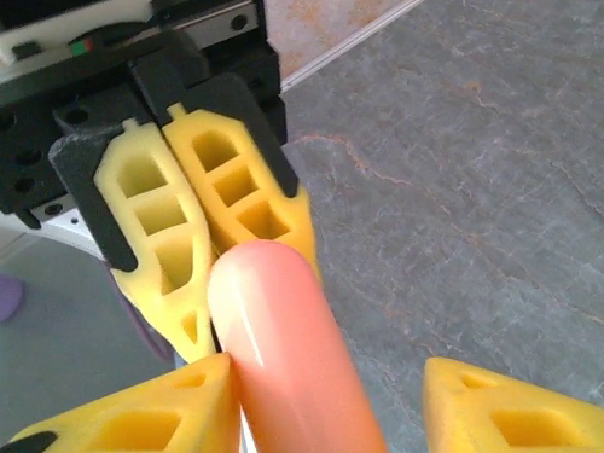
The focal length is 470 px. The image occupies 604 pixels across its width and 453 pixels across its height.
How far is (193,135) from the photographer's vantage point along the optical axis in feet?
0.410

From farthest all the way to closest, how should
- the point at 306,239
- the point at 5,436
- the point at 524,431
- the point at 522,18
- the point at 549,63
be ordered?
the point at 5,436 > the point at 522,18 > the point at 549,63 > the point at 306,239 > the point at 524,431

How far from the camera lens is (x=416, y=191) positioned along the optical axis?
471 mm

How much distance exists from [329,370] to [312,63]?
2.057ft

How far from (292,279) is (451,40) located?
529 mm

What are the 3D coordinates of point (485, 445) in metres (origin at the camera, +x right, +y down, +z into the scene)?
(0.024, 0.028, 0.061)

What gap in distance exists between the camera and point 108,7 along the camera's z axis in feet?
0.435

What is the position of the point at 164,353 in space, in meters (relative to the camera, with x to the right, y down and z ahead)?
(-0.152, 0.141, 0.546)

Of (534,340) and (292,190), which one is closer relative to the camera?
(292,190)

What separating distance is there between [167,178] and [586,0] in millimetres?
528

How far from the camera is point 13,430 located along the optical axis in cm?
62.0

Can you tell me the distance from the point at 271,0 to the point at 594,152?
1.502ft

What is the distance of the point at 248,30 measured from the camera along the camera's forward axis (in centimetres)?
15.0

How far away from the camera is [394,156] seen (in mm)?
503

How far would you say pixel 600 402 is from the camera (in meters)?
0.320

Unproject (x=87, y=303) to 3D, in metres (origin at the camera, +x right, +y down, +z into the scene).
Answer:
(-0.286, 0.103, 0.658)

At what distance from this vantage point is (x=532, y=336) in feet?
1.183

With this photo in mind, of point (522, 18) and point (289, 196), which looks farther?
point (522, 18)

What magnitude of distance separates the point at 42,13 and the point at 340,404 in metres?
0.119

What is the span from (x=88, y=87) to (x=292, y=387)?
95 millimetres

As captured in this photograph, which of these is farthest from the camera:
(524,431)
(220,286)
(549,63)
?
(549,63)

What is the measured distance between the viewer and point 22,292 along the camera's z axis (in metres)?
0.749

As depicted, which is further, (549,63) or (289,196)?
(549,63)
